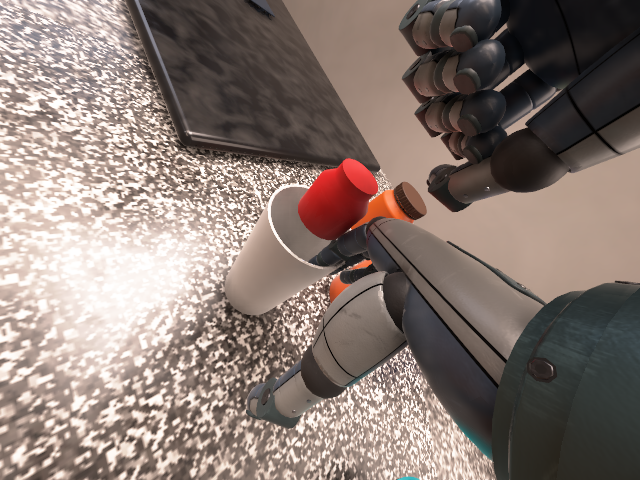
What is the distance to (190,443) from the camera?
0.590ft

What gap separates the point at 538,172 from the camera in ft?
0.244

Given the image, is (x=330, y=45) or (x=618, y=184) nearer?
(x=618, y=184)

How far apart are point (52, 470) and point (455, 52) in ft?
0.977

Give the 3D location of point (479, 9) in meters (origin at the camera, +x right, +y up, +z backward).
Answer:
(0.045, 0.065, -0.065)

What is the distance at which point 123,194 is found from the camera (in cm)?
23.1

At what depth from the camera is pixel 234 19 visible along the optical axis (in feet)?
1.654

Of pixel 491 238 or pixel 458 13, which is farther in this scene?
pixel 491 238

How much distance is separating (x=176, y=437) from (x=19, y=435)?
0.287 ft

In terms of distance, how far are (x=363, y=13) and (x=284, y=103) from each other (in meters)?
0.945

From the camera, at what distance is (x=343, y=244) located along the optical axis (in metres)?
0.157

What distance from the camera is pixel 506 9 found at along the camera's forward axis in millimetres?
90

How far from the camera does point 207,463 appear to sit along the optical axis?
181mm

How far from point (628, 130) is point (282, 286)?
0.178 meters

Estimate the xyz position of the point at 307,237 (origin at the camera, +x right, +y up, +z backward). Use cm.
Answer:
(-1.3, 0.3, -23.4)

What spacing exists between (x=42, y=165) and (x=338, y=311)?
0.291 m

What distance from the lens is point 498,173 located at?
0.083 meters

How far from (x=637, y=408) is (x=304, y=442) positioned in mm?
281

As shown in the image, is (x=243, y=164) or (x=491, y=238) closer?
(x=243, y=164)

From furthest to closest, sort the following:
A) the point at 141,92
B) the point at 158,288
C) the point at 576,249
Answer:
the point at 576,249, the point at 141,92, the point at 158,288

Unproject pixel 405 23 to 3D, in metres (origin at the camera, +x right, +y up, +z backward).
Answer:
(0.035, 0.088, -0.093)

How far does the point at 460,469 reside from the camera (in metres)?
0.353

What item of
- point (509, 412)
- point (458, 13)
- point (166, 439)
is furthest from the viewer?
point (166, 439)
